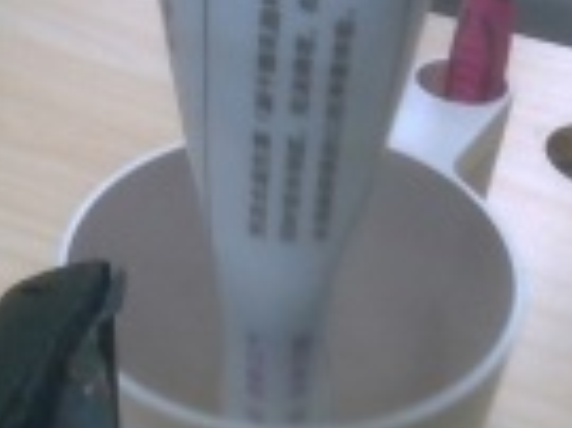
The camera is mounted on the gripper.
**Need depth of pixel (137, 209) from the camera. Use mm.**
168 mm

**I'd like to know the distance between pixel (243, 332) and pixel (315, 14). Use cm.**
4.9 cm

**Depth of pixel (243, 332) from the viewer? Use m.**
0.132 m

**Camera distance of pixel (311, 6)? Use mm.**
104 mm

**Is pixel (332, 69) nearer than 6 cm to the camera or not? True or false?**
False

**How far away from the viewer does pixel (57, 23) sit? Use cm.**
41.7 cm

